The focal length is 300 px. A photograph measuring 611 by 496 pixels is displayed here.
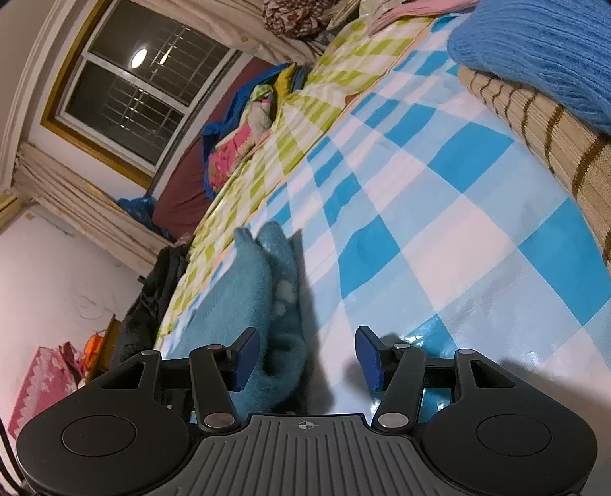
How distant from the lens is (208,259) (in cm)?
72.5

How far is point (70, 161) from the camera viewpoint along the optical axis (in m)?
1.951

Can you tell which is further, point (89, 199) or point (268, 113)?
point (89, 199)

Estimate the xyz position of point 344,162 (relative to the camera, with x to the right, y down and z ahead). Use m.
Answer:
(0.050, -0.109, 0.365)

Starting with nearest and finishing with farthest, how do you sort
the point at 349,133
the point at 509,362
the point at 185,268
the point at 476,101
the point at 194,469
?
the point at 194,469
the point at 509,362
the point at 476,101
the point at 349,133
the point at 185,268

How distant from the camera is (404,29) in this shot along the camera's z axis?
0.473 meters

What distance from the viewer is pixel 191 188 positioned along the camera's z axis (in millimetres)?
2095

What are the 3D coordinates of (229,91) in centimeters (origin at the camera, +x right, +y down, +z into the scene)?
(-52.1, -107.9, 179.5)

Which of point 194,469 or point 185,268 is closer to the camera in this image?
point 194,469

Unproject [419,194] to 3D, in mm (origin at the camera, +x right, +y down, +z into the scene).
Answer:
(83, -39, 203)

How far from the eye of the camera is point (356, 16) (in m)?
1.037

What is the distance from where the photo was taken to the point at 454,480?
0.034m

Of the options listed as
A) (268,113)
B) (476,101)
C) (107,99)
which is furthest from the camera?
(107,99)

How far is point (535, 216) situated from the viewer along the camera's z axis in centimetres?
12.1

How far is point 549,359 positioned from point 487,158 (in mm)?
131

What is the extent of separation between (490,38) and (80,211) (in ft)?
9.178

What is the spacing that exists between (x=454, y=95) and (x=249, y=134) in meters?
1.501

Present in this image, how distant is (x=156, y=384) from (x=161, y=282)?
108.0cm

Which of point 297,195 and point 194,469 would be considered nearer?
point 194,469

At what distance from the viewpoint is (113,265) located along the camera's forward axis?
2261 millimetres

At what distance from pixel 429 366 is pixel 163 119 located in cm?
260.0

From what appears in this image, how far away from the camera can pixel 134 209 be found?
2211mm

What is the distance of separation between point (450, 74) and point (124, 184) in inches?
101.86
